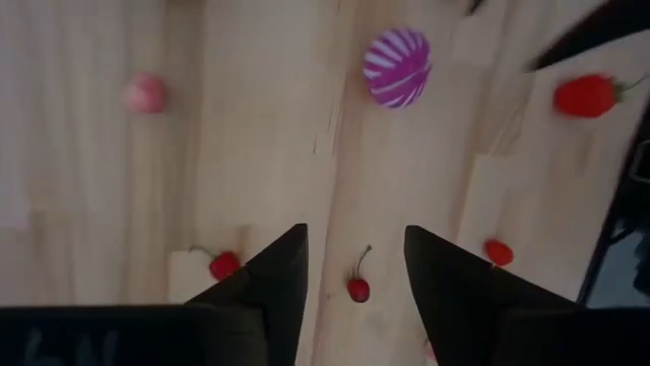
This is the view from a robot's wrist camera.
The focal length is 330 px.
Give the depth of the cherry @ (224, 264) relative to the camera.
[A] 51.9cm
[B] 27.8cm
B
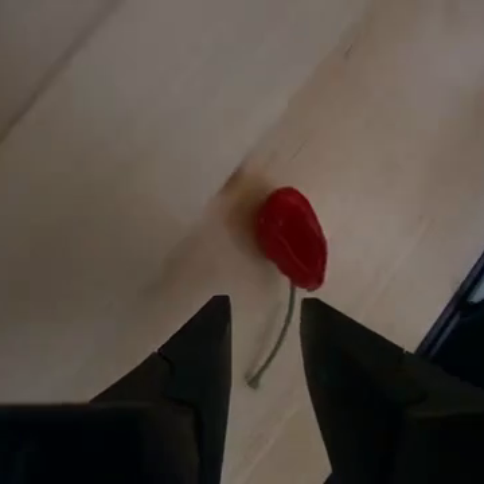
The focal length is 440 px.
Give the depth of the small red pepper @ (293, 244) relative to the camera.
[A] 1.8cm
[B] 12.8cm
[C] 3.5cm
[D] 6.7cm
B
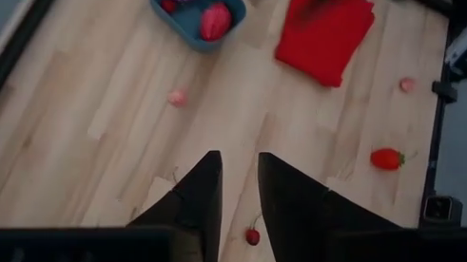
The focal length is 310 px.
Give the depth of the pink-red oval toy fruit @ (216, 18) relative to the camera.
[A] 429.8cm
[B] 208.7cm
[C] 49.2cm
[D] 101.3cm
C
